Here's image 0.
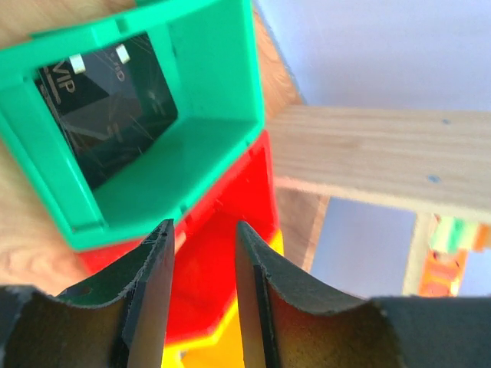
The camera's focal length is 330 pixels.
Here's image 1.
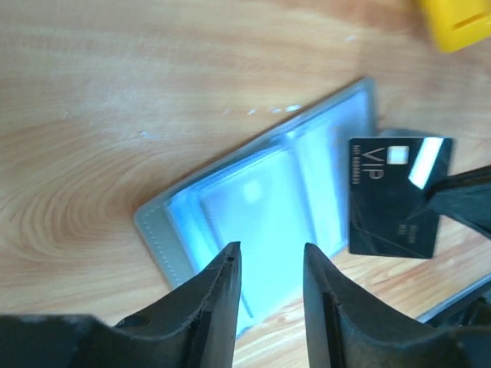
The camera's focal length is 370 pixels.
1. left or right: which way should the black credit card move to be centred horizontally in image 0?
right
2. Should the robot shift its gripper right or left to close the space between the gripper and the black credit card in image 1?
right
